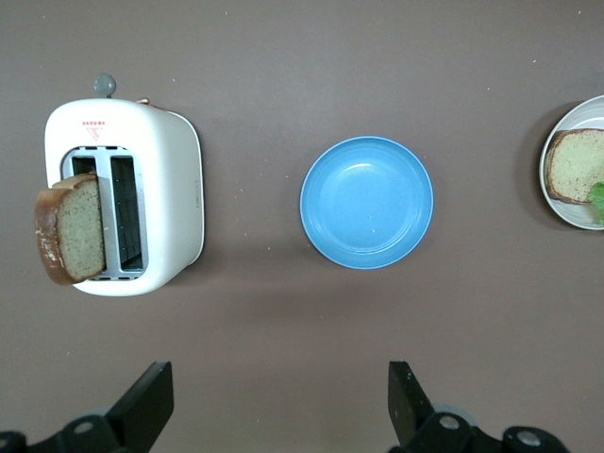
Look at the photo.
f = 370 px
Would you say the blue plate is wider than 390 mm?
No
Between the white toaster at pixel (142, 148) and the blue plate at pixel (368, 198), how far is it?
Approx. 320 mm
